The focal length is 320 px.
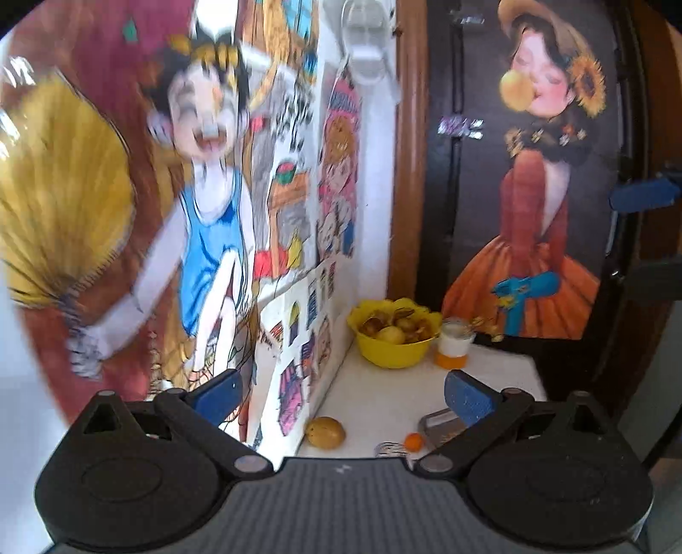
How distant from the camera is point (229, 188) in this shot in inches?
9.15

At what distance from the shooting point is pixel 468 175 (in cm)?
79.1

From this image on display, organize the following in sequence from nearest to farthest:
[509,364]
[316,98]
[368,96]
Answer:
[316,98]
[368,96]
[509,364]

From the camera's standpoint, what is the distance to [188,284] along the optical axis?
0.663 feet

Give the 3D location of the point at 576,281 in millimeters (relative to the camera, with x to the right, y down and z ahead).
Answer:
(755, -48, 826)

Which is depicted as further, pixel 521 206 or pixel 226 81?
pixel 521 206

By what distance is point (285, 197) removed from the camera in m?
0.332

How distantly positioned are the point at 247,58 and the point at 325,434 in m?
0.478

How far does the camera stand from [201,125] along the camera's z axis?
0.599 feet

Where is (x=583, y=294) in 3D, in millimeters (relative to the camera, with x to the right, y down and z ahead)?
(802, -7, 835)

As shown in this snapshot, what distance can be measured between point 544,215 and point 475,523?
974 millimetres

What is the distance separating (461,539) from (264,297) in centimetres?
29.8

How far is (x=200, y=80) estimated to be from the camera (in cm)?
16.5

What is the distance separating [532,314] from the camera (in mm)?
903

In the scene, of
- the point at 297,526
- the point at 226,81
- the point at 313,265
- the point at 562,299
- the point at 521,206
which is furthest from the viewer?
the point at 562,299

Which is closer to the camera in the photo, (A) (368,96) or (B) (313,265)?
(B) (313,265)

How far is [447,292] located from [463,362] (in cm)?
33.6

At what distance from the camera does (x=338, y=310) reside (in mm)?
614

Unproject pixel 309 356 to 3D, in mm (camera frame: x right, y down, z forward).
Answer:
(-51, 90, 469)

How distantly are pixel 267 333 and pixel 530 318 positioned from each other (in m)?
0.907

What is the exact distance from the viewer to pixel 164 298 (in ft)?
0.592

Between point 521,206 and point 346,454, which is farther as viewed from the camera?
point 521,206
